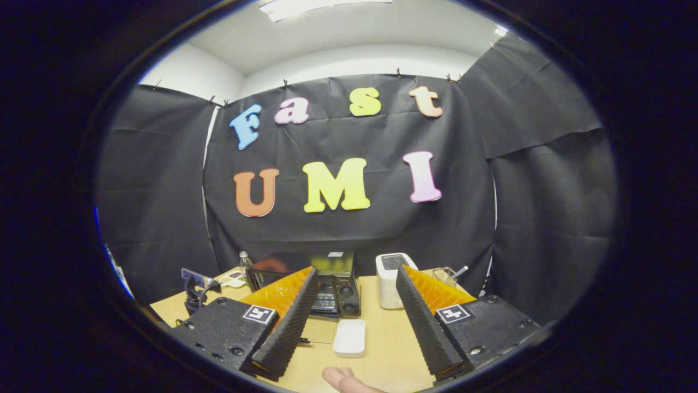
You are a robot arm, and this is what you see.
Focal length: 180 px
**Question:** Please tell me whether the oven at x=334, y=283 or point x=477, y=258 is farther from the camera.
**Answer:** Point x=477, y=258

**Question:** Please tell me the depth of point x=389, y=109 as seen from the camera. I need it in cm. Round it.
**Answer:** 91cm

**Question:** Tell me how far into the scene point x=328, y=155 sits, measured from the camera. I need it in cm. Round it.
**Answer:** 95cm

